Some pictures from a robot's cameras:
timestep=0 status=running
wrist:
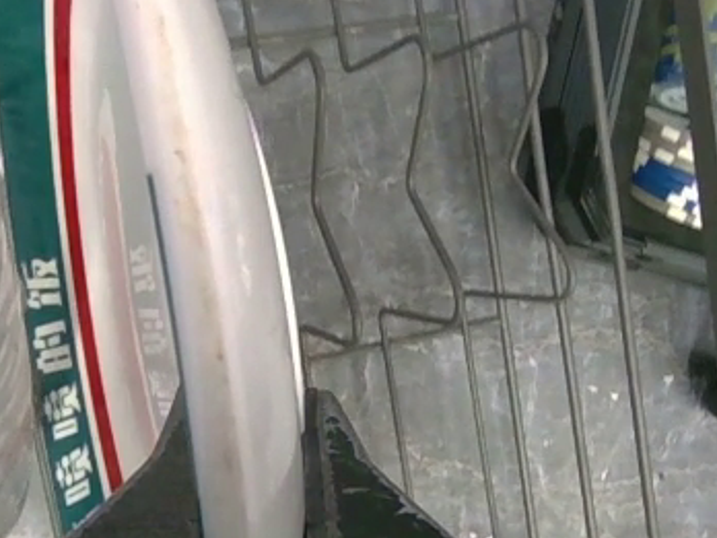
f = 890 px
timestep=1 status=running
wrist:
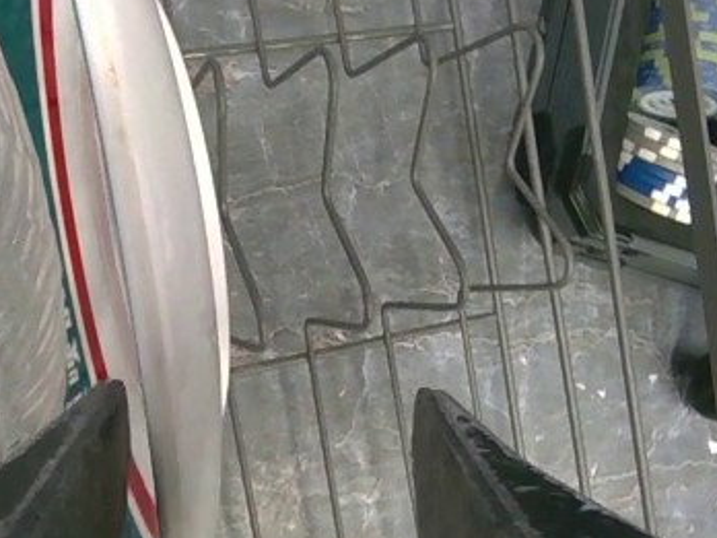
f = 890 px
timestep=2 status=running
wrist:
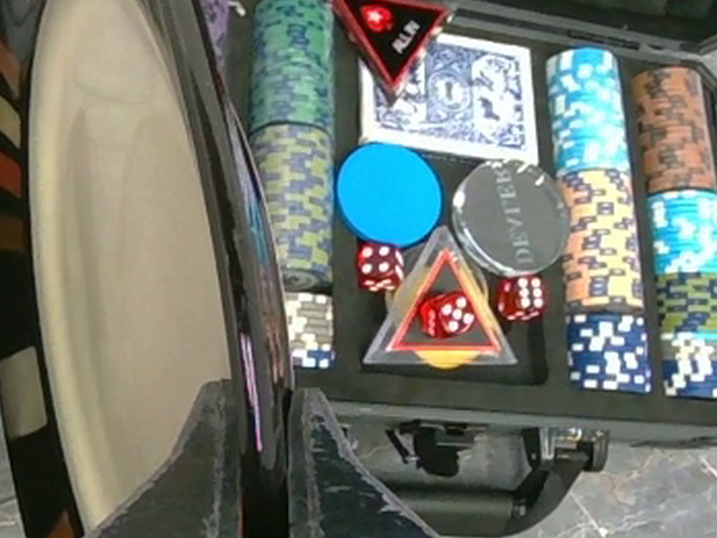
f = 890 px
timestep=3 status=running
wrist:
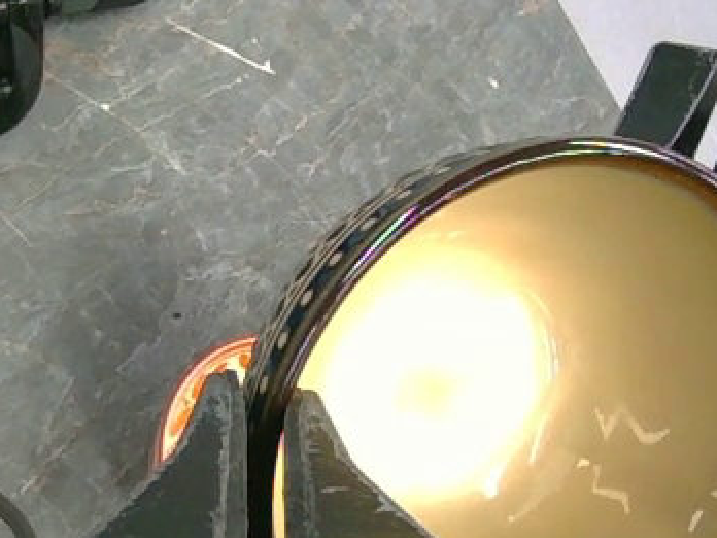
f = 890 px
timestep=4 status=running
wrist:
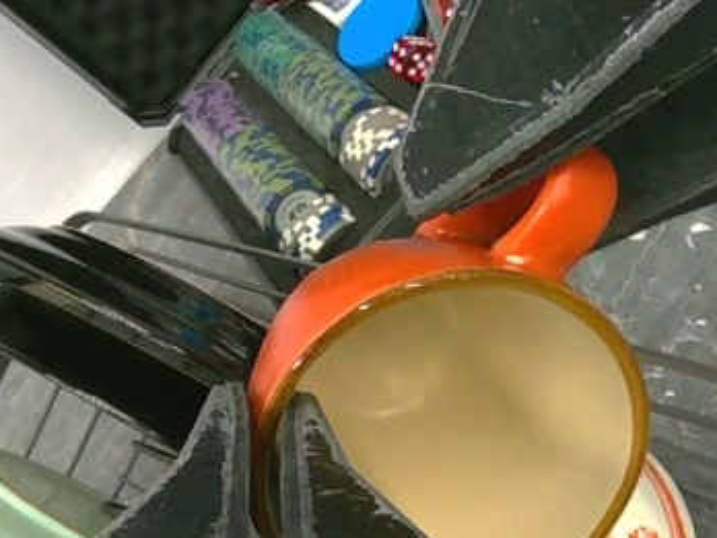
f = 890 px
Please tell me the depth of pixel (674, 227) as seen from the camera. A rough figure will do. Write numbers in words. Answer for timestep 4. three hundred ninety millimetres
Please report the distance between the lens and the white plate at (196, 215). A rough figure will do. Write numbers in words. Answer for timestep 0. eighty-two millimetres
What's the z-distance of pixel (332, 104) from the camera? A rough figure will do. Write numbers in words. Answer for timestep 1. three hundred thirty-nine millimetres
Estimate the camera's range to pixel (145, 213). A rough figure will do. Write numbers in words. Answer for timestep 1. one hundred thirty-six millimetres
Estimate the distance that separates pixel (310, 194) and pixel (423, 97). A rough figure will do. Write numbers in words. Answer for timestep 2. eighty-five millimetres
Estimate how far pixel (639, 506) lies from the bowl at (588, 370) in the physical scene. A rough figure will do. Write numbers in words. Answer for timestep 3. twenty-nine millimetres
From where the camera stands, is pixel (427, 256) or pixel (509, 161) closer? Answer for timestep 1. pixel (509, 161)
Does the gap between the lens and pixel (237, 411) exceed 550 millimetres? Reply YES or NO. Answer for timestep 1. NO
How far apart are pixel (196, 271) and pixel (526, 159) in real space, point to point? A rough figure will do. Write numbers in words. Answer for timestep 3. two hundred ninety-seven millimetres
